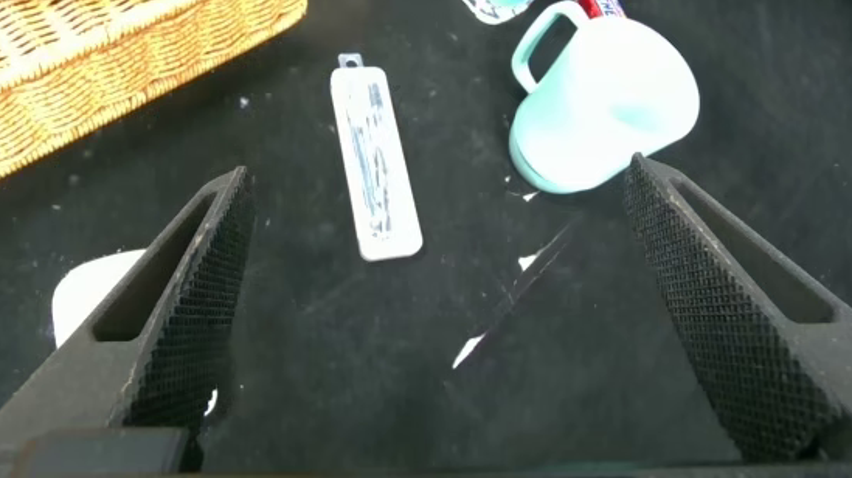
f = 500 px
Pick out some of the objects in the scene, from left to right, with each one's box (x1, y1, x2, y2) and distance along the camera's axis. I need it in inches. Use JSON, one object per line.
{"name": "white plastic object", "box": [51, 250, 144, 348], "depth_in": 8.9}
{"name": "white plastic thermometer", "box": [331, 54, 422, 261], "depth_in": 11.9}
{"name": "light blue mug", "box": [509, 2, 700, 194], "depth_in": 12.3}

